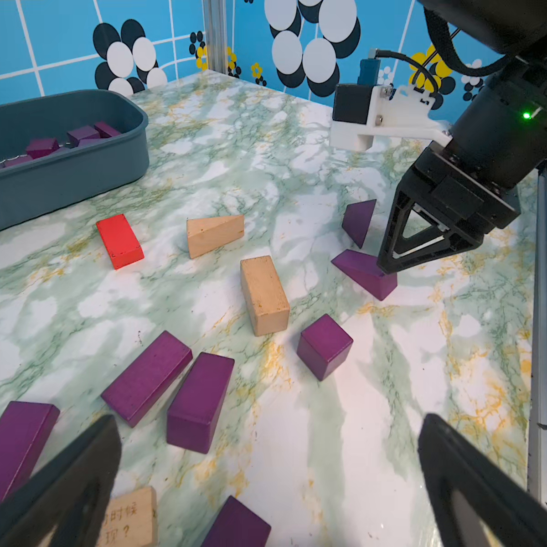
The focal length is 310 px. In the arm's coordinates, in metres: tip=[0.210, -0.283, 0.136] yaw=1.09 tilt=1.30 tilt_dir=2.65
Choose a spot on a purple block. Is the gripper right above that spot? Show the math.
Purple block: pixel (235, 523)
Where the gripper would land: (254, 513)
Error right in the image ~ -0.010 m
Error up in the image ~ -0.004 m
Image right, in the arm's axes = (cos(yaw), sin(yaw)) = (cos(1.09), sin(1.09)) = (0.462, 0.887)
Image up, in the arm's axes = (-sin(yaw), cos(yaw)) = (-0.887, 0.462)
Move = error right * image right + error up * image up = -0.010 * (0.462, 0.887) + (-0.004) * (-0.887, 0.462) = (-0.001, -0.011) m
Target = tip + move = (0.210, -0.283) + (-0.001, -0.011) = (0.209, -0.294) m
Length of the move = sqrt((-0.001)**2 + (-0.011)**2) = 0.011 m
Lined up (within 0.02 m)? 0.011 < 0.02, so yes
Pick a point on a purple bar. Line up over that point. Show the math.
Purple bar: pixel (200, 401)
Where the gripper would land: (254, 513)
Error right in the image ~ -0.037 m
Error up in the image ~ 0.054 m
Image right, in the arm's axes = (cos(yaw), sin(yaw)) = (cos(1.09), sin(1.09)) = (0.462, 0.887)
Image up, in the arm's axes = (-sin(yaw), cos(yaw)) = (-0.887, 0.462)
Move = error right * image right + error up * image up = -0.037 * (0.462, 0.887) + 0.054 * (-0.887, 0.462) = (-0.065, -0.008) m
Target = tip + move = (0.210, -0.283) + (-0.065, -0.008) = (0.145, -0.291) m
Length of the move = sqrt((-0.065)**2 + (-0.008)**2) = 0.065 m
Lined up before the move (within 0.02 m)? 0.065 >= 0.02, so no
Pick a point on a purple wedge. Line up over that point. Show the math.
Purple wedge: pixel (365, 276)
Where the gripper would land: (254, 513)
Error right in the image ~ 0.103 m
Error up in the image ~ 0.170 m
Image right, in the arm's axes = (cos(yaw), sin(yaw)) = (cos(1.09), sin(1.09)) = (0.462, 0.887)
Image up, in the arm's axes = (-sin(yaw), cos(yaw)) = (-0.887, 0.462)
Move = error right * image right + error up * image up = 0.103 * (0.462, 0.887) + 0.170 * (-0.887, 0.462) = (-0.103, 0.170) m
Target = tip + move = (0.210, -0.283) + (-0.103, 0.170) = (0.107, -0.113) m
Length of the move = sqrt((-0.103)**2 + 0.170**2) = 0.199 m
Lined up before the move (within 0.02 m)? 0.199 >= 0.02, so no
